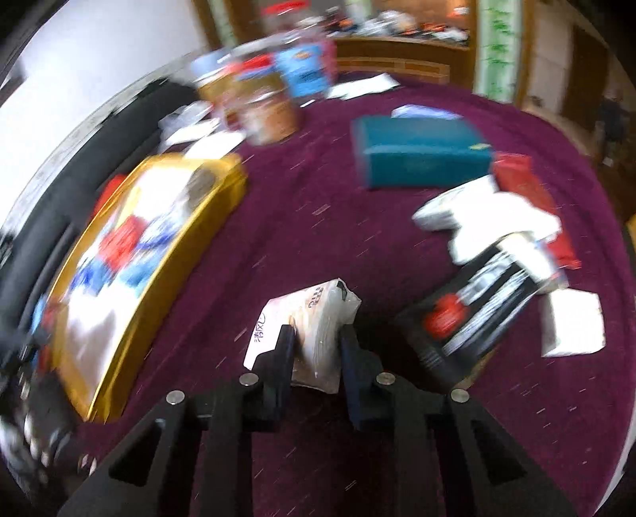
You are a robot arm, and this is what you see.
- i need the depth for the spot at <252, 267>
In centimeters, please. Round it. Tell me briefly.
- Depth: 22 cm.
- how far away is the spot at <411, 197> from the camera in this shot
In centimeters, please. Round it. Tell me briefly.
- Around 23 cm.
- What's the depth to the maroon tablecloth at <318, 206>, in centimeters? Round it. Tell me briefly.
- Its depth is about 24 cm.
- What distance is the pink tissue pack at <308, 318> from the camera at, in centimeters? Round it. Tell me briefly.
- Depth: 12 cm.
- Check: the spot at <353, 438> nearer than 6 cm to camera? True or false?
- false
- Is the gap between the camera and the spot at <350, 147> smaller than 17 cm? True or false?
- false
